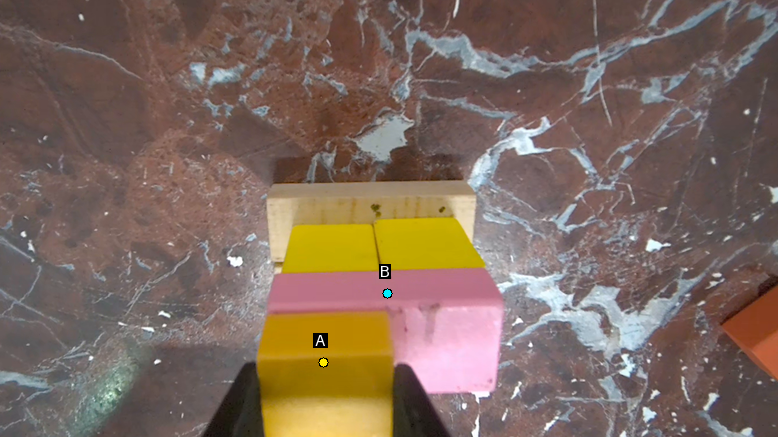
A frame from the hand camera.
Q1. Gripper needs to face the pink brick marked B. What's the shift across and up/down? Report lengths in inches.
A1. 0.6 in to the right / 0.6 in up

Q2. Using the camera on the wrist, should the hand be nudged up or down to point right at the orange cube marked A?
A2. up

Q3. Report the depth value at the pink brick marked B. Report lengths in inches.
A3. approx. 4.0 in

